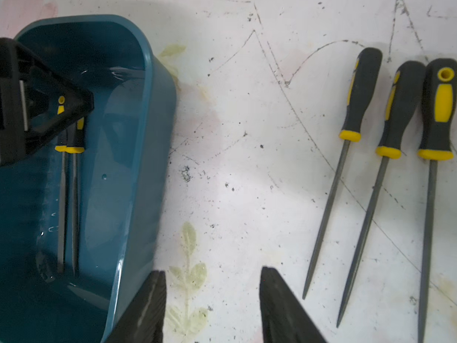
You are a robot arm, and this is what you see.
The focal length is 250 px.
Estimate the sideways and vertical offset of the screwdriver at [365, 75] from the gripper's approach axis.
Go 0.106 m to the right and 0.049 m up.
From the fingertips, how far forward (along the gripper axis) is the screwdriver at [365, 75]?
0.112 m in the pointing direction.
